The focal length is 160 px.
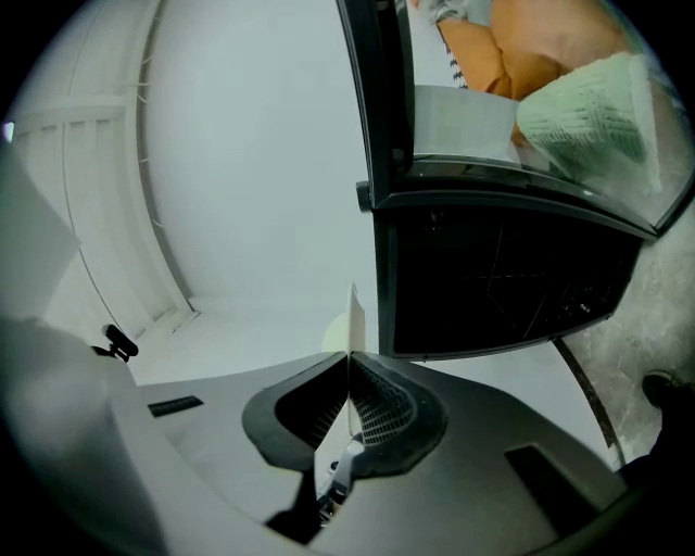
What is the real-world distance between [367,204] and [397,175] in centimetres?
5.1

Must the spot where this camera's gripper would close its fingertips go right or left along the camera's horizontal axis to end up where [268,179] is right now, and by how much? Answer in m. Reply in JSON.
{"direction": "left", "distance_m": 0.372}

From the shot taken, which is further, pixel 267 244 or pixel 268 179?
pixel 267 244

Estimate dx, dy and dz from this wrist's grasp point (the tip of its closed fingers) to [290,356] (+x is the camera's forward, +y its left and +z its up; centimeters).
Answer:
(66.2, 29.6, -36.8)

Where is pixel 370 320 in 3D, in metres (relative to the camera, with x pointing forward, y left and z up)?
(0.862, -0.117, -0.247)

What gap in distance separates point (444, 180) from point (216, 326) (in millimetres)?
1521

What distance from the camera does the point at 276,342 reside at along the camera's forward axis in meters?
0.859

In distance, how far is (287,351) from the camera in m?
0.801

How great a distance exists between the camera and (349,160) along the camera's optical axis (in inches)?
22.88

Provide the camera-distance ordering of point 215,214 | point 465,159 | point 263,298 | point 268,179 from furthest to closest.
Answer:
point 263,298 > point 215,214 > point 268,179 > point 465,159

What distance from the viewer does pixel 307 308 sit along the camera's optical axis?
103.3 centimetres

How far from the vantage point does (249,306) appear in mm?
1083

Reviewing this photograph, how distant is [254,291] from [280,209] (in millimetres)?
603

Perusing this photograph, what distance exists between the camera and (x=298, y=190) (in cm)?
67.2

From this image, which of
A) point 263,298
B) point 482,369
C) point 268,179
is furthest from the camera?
point 263,298

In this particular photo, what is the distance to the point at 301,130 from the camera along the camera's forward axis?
0.541 m

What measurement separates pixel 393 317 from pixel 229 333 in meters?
1.171

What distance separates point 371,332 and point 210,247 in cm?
118.2

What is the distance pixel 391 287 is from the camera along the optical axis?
0.269m

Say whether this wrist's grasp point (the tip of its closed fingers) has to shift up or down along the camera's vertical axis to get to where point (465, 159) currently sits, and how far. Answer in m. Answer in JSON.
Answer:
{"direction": "up", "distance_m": 0.160}

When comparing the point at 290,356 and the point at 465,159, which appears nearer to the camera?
the point at 465,159

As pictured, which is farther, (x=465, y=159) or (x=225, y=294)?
(x=225, y=294)

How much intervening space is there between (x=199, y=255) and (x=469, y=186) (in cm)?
151.1

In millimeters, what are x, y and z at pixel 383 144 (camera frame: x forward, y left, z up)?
(106, -27, 101)

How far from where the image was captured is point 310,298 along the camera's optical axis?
95.2 cm

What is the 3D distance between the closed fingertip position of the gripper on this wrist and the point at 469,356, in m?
0.393

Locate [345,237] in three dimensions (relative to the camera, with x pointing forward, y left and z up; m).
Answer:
(0.740, 0.015, 0.175)
